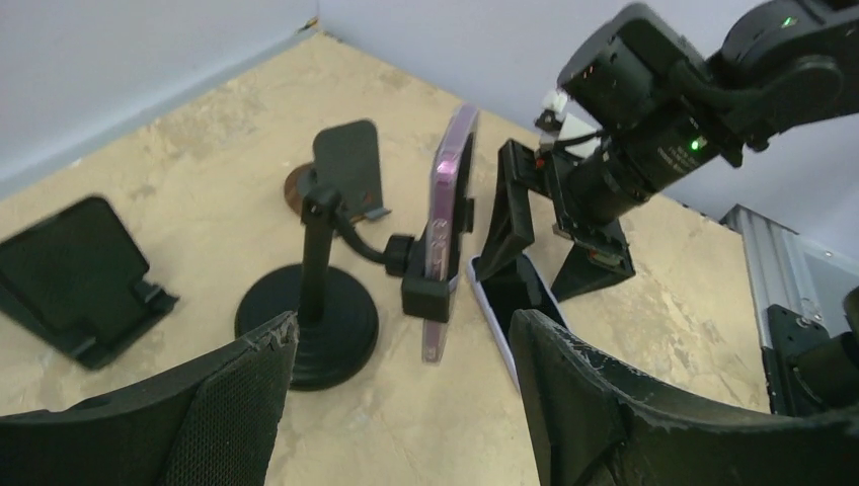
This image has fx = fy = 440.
- Would the centre of the photo get closer to the small black phone stand at (79, 296) if the small black phone stand at (79, 296) were nudged slightly rightward?
(a) no (b) yes
- b
- If the small black phone stand at (79, 296) were shoved to the left across the picture, would it head toward the edge or the middle?
(a) the edge (b) the middle
- a
